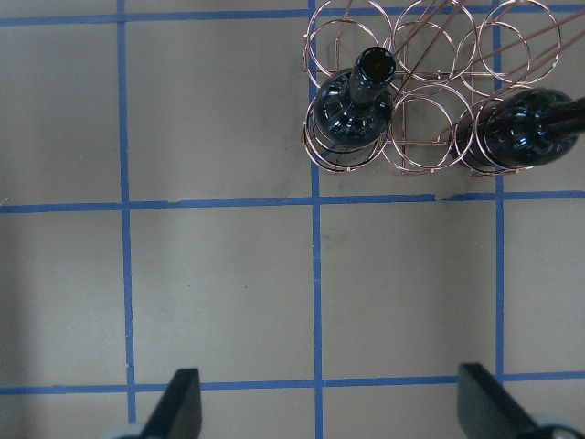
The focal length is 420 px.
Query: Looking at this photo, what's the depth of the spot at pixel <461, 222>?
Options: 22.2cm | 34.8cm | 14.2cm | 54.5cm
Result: 54.5cm
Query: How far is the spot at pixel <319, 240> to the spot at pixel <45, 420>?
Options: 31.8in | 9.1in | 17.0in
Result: 17.0in
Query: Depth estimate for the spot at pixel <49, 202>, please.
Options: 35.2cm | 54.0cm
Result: 54.0cm
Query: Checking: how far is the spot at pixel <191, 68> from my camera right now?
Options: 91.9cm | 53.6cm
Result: 53.6cm
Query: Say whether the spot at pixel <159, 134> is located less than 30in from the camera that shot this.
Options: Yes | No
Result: Yes
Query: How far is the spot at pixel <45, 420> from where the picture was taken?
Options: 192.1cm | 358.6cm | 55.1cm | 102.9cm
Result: 55.1cm
